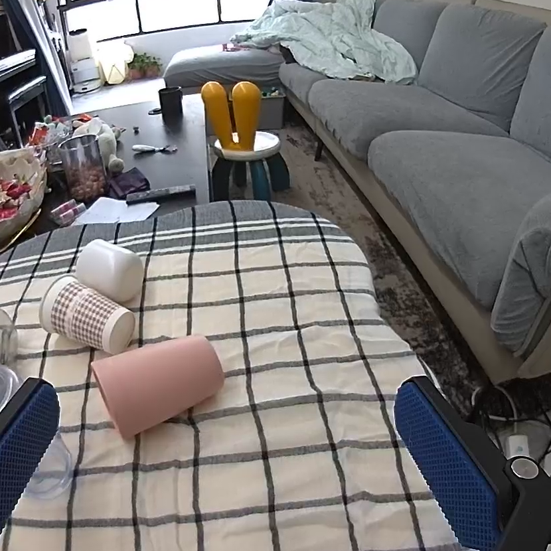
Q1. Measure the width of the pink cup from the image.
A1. 6.7 cm

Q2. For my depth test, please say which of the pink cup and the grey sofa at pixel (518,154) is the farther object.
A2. the grey sofa

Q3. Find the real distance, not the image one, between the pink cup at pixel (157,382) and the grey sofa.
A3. 121.3 cm

